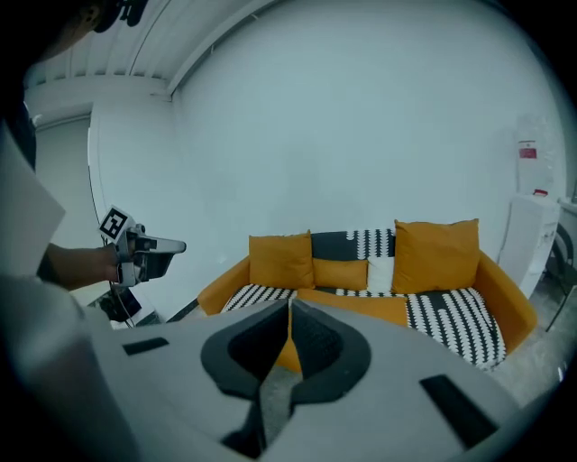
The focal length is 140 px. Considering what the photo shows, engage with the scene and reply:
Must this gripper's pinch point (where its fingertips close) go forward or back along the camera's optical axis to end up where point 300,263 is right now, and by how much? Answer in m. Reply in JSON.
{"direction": "forward", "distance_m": 0.698}

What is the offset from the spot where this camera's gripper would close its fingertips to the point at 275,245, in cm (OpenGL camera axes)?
(-9.3, -3.9, -78.2)

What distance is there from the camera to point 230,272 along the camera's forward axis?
3.044 feet

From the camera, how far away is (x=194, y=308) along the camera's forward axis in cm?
132.0

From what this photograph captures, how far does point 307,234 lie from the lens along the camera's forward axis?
834mm

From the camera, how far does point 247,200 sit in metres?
1.104

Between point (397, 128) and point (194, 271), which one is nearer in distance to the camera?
point (397, 128)

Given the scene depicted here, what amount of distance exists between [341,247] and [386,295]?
381mm

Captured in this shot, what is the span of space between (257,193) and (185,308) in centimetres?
153.2

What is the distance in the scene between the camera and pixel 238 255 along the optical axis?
141.1cm

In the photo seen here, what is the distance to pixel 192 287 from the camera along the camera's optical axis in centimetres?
134.8

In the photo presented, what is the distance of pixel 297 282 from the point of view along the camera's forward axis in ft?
2.650

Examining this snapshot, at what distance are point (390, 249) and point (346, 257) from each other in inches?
10.59

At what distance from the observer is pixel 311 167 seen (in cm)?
80.6

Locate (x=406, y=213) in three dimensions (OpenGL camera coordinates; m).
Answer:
(0.673, 0.108, -0.649)

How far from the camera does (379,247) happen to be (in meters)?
0.716

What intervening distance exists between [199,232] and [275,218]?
1079 mm

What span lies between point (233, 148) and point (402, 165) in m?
1.215

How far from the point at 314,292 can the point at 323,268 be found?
0.201 metres

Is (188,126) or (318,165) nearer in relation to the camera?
(318,165)

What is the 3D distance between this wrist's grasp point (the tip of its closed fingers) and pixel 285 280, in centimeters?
78.3

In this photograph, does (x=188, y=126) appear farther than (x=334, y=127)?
Yes

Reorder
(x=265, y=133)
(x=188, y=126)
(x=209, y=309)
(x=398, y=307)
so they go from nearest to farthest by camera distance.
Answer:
(x=398, y=307) < (x=209, y=309) < (x=265, y=133) < (x=188, y=126)

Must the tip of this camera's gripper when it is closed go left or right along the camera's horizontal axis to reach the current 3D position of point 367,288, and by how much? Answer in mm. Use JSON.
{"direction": "right", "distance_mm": 448}

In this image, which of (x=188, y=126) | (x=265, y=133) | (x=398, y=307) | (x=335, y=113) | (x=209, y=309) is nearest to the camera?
(x=398, y=307)

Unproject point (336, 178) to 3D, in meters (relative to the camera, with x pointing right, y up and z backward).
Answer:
(0.278, 0.324, -0.766)

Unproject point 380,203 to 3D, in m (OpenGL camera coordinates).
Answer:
(0.523, 0.167, -0.704)
